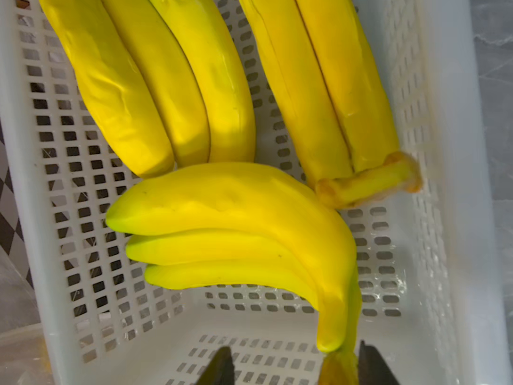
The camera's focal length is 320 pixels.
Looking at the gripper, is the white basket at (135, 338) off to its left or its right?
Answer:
left
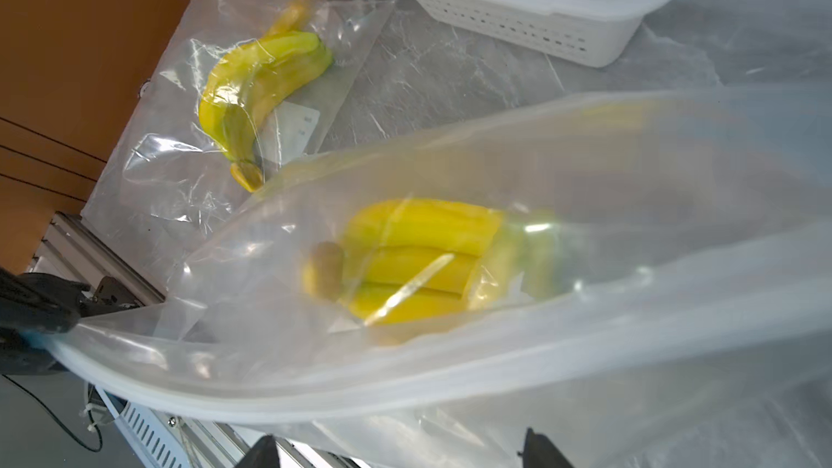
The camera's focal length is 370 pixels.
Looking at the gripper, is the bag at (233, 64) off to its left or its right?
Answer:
left
